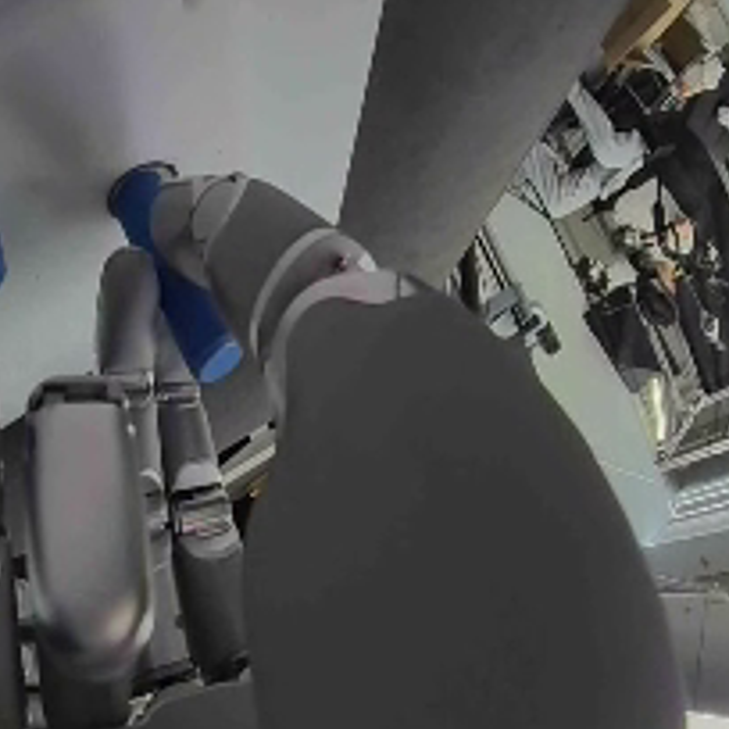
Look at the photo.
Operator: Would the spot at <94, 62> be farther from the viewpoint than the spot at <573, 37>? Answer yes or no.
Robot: no
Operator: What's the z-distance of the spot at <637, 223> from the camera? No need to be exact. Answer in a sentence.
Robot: I'd say 2.5 m.
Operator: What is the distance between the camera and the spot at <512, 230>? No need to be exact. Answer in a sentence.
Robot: I'd estimate 3.1 m.
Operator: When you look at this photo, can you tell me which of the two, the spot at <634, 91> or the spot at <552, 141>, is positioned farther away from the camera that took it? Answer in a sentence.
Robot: That's the spot at <552, 141>.
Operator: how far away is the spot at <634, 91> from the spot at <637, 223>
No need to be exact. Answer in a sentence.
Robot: It comes to 0.7 m.
